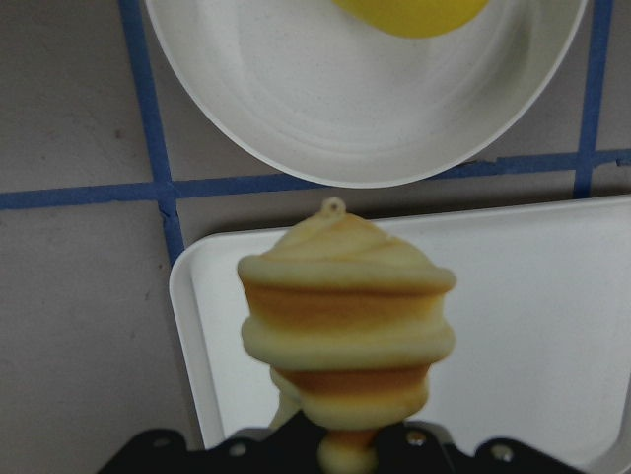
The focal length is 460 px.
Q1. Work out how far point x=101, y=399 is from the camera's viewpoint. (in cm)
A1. Around 30.6 centimeters.

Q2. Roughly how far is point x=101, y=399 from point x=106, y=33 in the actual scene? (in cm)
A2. Best guess: 22.8 centimeters.

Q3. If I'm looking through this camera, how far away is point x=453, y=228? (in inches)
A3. Maybe 10.7 inches.

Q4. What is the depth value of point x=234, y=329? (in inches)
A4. Close to 11.4 inches.

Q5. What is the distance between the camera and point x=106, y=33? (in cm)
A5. About 22.7 centimeters.

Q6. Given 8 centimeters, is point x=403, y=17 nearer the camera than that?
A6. Nope.

